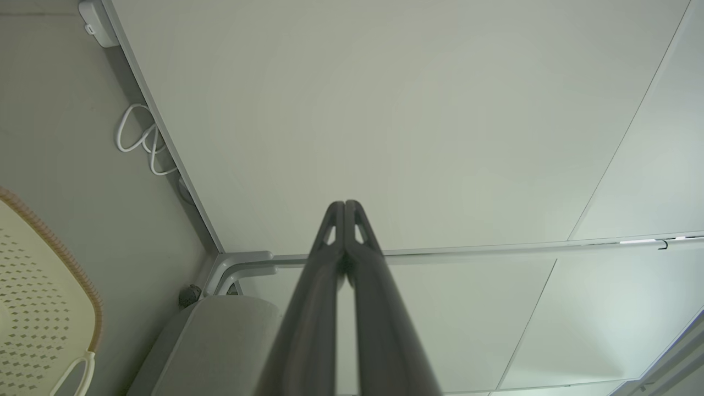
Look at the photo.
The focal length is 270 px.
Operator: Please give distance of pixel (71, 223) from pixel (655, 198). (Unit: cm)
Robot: My estimate is 151.5 centimetres.
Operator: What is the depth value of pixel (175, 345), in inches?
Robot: It's 23.1 inches away.
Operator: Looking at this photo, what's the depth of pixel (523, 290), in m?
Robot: It's roughly 1.014 metres from the lens.
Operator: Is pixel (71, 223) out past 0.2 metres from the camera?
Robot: yes
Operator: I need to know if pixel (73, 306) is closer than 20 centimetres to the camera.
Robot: no
